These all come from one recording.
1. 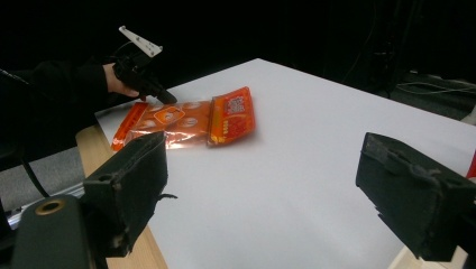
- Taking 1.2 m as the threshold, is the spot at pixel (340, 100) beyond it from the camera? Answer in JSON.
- {"answer": false}
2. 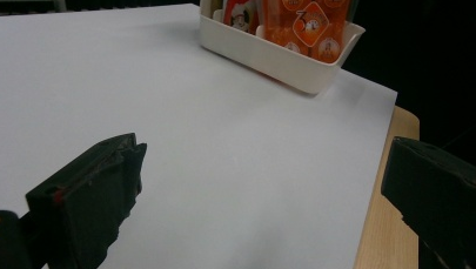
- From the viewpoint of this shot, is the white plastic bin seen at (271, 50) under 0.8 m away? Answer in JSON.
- {"answer": true}
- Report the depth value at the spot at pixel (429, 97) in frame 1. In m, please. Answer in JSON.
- {"answer_m": 1.681}
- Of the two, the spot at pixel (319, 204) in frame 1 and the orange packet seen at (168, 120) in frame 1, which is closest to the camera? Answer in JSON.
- {"answer": "spot at pixel (319, 204) in frame 1"}
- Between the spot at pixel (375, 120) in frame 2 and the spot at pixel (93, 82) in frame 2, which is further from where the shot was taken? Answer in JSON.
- {"answer": "spot at pixel (375, 120) in frame 2"}
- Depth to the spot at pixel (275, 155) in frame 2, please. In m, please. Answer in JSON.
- {"answer_m": 0.251}
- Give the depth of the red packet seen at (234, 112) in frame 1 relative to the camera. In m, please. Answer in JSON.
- {"answer_m": 0.477}
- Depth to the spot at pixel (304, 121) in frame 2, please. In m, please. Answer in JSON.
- {"answer_m": 0.315}
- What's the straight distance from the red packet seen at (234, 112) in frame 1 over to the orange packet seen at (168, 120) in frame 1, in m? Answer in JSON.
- {"answer_m": 0.130}
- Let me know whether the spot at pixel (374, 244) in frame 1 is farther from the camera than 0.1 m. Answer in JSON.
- {"answer": true}
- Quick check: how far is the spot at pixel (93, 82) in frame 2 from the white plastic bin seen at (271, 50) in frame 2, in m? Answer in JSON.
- {"answer_m": 0.224}
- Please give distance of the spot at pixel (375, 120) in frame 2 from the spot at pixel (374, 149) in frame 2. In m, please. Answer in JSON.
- {"answer_m": 0.082}
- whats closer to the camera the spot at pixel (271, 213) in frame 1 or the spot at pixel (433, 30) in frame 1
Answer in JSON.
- {"answer": "spot at pixel (271, 213) in frame 1"}
